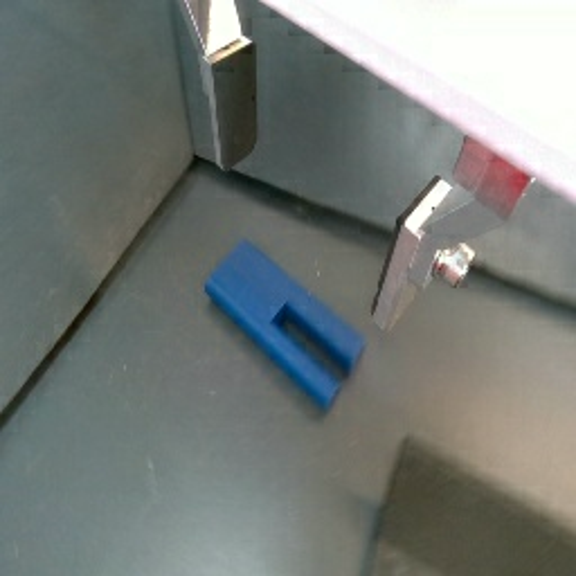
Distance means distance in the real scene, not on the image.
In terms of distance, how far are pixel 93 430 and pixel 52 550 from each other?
46mm

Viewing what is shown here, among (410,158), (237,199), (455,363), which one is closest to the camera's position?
(455,363)

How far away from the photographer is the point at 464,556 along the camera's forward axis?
0.501ft

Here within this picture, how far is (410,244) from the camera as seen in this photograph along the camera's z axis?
110 millimetres

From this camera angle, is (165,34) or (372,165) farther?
(165,34)

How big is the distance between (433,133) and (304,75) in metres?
0.099

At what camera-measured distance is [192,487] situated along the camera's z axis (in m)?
0.186

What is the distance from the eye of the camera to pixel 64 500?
18.4 centimetres

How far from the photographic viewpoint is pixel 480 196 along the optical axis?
0.094m

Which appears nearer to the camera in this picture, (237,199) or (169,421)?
(169,421)

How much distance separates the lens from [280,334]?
211mm

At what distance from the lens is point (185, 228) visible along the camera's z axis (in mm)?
275

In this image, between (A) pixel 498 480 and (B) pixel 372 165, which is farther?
(B) pixel 372 165

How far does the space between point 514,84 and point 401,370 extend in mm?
168

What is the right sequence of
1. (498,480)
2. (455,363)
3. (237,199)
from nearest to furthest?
(498,480) < (455,363) < (237,199)

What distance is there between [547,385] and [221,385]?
0.193 meters

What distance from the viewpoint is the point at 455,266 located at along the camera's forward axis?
0.110 meters

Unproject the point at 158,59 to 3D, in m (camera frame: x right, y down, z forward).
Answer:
(-0.100, -0.142, 0.286)

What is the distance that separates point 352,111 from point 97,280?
7.93 inches

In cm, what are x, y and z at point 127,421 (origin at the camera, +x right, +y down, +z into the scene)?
(-9.0, 5.7, 20.4)

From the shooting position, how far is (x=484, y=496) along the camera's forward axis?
0.146m

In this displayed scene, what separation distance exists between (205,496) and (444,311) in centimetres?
17.0

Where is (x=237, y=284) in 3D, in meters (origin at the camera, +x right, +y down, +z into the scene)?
(-0.028, -0.003, 0.229)
